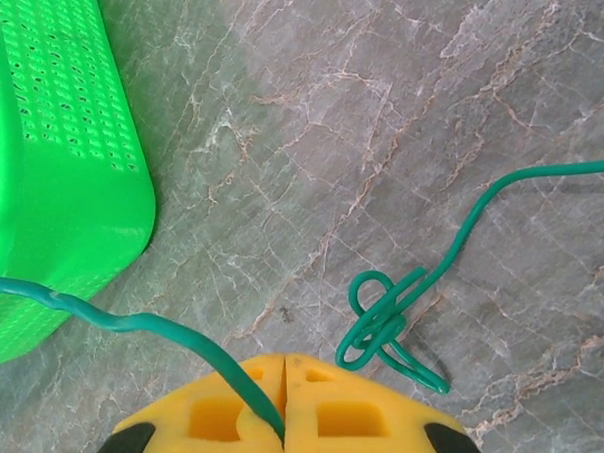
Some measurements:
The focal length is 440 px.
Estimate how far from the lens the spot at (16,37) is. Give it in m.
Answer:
approx. 0.200 m
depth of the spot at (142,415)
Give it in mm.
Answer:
approx. 66 mm
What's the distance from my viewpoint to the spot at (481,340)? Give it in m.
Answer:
approx. 0.145 m
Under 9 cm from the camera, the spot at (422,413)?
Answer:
yes
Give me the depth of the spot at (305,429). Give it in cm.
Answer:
approx. 6.4 cm
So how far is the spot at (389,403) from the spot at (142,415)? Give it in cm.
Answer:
approx. 3.8 cm
